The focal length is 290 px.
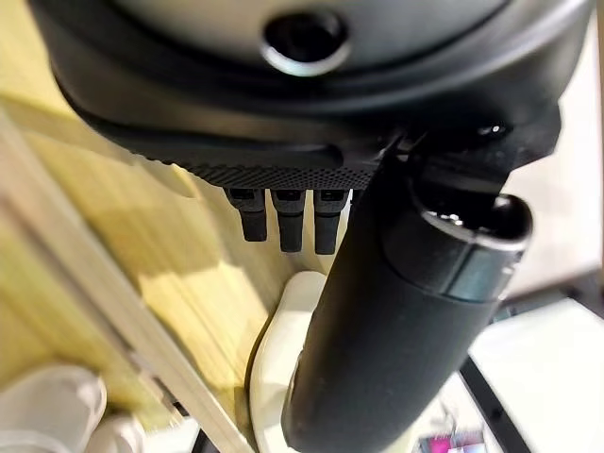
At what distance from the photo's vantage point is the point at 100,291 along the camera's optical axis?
0.379ft

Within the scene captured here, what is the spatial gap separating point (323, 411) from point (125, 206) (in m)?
0.11

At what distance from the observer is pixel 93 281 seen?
113 millimetres

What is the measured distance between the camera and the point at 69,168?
103 millimetres

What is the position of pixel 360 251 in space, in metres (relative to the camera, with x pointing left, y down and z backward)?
(-0.010, 0.003, -0.062)

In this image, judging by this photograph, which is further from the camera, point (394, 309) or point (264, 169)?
point (264, 169)

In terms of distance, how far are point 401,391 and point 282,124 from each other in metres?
0.07

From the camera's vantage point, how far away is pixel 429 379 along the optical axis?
0.07 m

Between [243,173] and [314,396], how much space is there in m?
0.07

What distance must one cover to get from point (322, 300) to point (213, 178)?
0.158 feet

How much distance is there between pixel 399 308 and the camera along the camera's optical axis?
6.0 centimetres

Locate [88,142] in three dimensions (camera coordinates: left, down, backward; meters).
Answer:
(0.084, -0.035, -0.105)

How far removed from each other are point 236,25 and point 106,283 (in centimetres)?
11.6

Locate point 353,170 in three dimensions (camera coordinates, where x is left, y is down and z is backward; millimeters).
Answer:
(-9, -17, -72)

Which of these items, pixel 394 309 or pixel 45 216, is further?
pixel 45 216

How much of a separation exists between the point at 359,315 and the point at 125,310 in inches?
4.23

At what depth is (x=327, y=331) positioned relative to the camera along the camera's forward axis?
0.247 feet

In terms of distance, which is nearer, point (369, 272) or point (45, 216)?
point (369, 272)

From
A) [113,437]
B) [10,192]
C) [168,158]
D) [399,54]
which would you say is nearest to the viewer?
[399,54]

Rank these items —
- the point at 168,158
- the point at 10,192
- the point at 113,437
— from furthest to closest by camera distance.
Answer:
the point at 113,437 → the point at 10,192 → the point at 168,158

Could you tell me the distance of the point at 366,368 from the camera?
70 mm

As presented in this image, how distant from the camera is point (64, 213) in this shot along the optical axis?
0.10 meters

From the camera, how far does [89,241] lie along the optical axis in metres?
0.11
